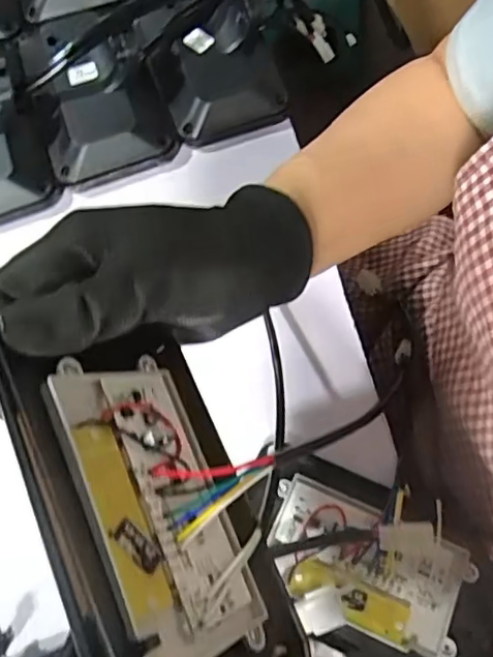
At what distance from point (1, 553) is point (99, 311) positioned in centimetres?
22.5

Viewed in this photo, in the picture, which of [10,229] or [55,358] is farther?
[10,229]

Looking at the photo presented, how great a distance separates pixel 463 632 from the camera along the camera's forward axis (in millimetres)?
328

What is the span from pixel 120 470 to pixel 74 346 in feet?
0.159

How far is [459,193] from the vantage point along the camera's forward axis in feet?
1.000

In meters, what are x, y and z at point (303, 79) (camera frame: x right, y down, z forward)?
(0.125, -0.534, 1.224)

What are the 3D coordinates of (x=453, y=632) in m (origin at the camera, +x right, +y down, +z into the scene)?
(0.115, 0.165, 0.329)

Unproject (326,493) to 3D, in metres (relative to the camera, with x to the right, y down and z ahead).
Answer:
(0.049, 0.095, 0.355)

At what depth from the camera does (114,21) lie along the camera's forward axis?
43.4cm

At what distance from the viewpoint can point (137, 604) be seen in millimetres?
201

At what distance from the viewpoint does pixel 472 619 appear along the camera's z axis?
1.086 ft

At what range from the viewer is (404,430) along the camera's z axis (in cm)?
43.3

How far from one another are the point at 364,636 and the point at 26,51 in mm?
496

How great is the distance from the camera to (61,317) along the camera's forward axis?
0.737ft

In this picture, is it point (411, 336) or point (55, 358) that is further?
point (411, 336)

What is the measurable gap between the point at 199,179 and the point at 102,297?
0.259 m

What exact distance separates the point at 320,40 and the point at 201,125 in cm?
22.0

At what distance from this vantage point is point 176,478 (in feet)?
0.769

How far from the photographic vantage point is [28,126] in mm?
457

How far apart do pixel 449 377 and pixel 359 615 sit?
5.88 inches
